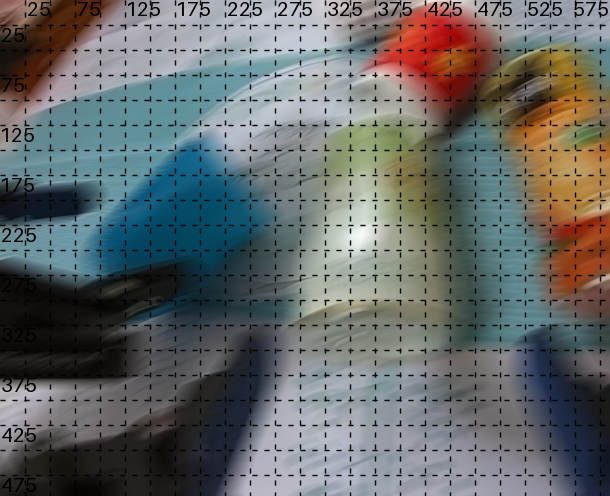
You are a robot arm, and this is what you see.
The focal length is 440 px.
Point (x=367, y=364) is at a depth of 204 millimeters.
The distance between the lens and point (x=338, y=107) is 297 millimeters.
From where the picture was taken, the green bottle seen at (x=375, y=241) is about 162 millimeters away.
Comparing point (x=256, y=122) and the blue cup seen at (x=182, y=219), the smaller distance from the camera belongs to the blue cup seen at (x=182, y=219).
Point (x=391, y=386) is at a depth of 195 millimeters.
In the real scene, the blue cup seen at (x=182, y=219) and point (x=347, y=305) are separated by 117 millimeters, point to point.
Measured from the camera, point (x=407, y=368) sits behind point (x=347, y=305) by 43 millimeters.
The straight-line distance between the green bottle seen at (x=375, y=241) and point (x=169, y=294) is 95 millimeters.
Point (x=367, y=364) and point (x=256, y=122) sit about 201 millimeters from each other.
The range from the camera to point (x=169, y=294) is 192 millimeters.
